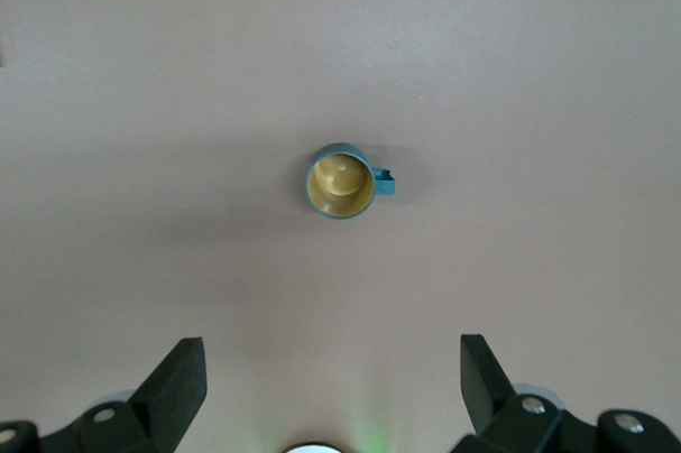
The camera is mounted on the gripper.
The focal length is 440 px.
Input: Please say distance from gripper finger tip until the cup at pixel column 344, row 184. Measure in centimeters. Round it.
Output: The gap is 43 cm.
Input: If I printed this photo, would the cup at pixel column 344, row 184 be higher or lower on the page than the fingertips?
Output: The cup at pixel column 344, row 184 is higher in the photo.
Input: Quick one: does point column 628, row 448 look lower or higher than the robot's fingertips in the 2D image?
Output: Point column 628, row 448 is lower in the 2D image.
